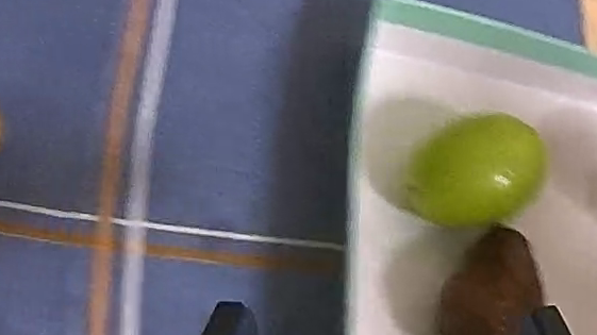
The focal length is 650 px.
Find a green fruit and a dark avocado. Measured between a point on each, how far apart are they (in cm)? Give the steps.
Green fruit: pixel (478, 171), depth ≈ 20.9 cm
Dark avocado: pixel (490, 291), depth ≈ 19.8 cm
Gap in the image plane ≈ 3.7 cm
Depth gap = 20.9 - 19.8 = 1.1 cm
Total distance = sqrt(gap in the image plane^2 + depth gap^2) = sqrt(3.7^2 + 1.1^2) = 3.9 cm
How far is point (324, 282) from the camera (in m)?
0.210
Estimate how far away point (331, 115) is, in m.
0.237
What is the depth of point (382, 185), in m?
0.231
